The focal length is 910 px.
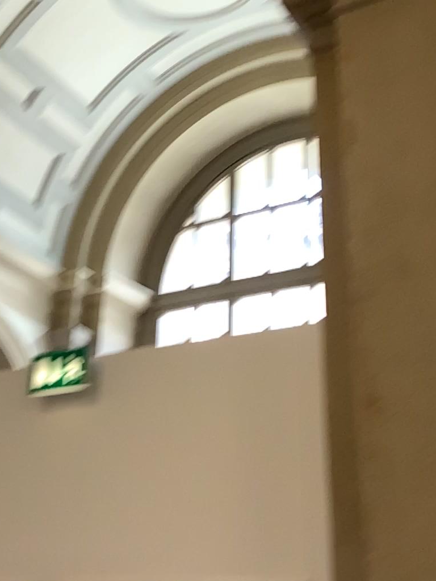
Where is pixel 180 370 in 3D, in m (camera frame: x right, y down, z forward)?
(-0.18, 0.39, 4.44)

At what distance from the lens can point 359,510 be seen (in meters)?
2.89

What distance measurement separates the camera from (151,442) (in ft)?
14.4

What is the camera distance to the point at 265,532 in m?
3.95

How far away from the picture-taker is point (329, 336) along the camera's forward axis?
128 inches

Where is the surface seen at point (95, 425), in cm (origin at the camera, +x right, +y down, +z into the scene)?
(-61, 68, 457)

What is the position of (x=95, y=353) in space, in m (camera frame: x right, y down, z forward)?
(-0.64, 0.33, 4.75)

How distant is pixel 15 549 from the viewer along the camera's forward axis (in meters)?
4.55

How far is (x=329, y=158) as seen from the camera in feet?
11.4

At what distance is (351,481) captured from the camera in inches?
117

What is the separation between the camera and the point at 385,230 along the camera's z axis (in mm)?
3055

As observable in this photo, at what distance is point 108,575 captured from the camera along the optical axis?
4.25 metres
